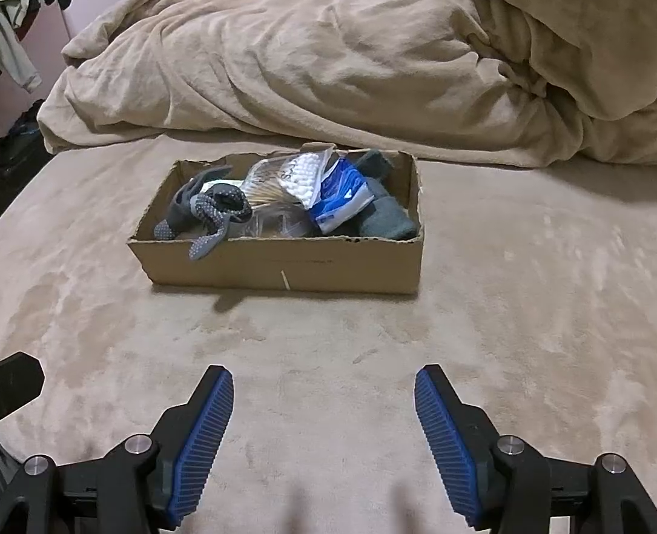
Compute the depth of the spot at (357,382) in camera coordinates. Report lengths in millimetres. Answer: 270 millimetres
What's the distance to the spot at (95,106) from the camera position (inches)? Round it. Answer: 21 inches
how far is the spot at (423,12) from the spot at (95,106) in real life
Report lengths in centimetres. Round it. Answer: 56 centimetres
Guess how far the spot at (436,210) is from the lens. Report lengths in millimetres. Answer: 388 millimetres
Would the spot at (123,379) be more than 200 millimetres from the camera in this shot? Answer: yes
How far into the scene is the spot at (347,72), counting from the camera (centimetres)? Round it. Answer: 41 centimetres
